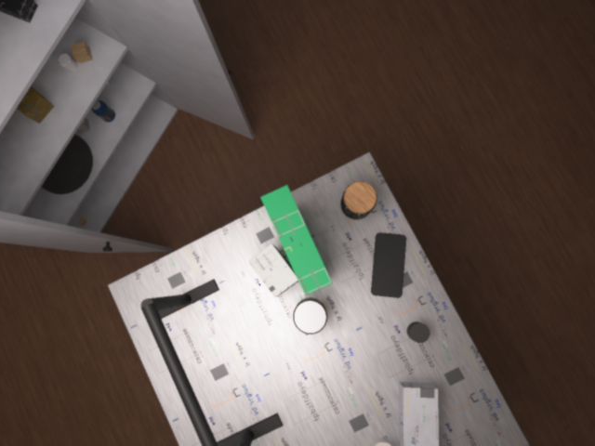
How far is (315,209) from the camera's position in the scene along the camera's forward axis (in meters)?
1.22

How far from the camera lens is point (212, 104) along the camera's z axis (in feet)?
5.80

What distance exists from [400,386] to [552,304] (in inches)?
41.83

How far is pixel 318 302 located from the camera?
1.09 metres

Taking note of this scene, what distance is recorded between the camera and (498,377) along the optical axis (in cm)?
192.3

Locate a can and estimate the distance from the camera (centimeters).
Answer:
(310, 316), 108.9 centimeters

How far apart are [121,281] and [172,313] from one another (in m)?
0.15

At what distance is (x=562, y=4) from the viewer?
206.6 centimetres

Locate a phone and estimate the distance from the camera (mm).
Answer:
[389,265], 1196 mm

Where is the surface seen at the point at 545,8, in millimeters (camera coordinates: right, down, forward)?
(963, -835, 2067)

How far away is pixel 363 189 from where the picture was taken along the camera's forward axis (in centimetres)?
111.6

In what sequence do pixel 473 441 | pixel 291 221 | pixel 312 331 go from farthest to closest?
pixel 473 441 → pixel 312 331 → pixel 291 221

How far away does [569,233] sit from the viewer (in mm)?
1971

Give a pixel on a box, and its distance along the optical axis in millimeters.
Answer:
(273, 270), 1052 millimeters

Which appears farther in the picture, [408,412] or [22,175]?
[22,175]

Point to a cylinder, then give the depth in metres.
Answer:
(417, 332), 1.149 metres

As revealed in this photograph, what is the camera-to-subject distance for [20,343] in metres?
1.99

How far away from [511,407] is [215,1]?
1.95 meters

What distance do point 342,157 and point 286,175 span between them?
229 mm

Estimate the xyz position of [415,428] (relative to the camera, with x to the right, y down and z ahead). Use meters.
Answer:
(0.248, 0.435, 1.104)

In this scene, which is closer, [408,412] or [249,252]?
[408,412]
